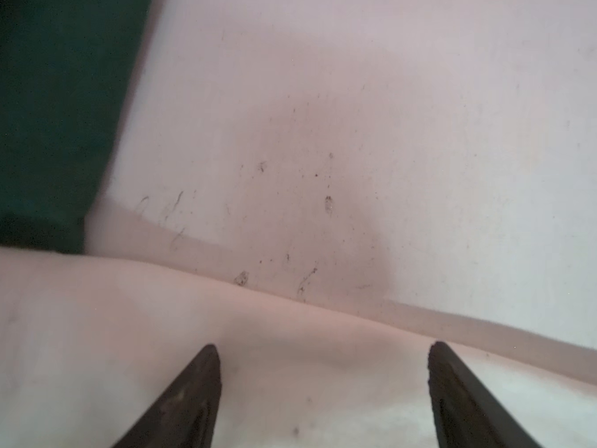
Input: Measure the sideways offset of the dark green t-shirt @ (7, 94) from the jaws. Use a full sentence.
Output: Laterally, the dark green t-shirt @ (7, 94) lies away from the gripper tips by 9.4 centimetres to the left.
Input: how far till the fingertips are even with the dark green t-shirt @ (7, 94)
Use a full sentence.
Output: To be level with the dark green t-shirt @ (7, 94), the gripper must still advance 3.3 centimetres.
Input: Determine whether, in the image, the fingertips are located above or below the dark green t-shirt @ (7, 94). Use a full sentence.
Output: In the image, the fingertips are below the dark green t-shirt @ (7, 94).
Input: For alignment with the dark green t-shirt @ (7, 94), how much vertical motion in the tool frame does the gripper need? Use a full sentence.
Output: In the end effector frame, the vertical misalignment between the approach axis and the dark green t-shirt @ (7, 94) is 7.3 centimetres up.
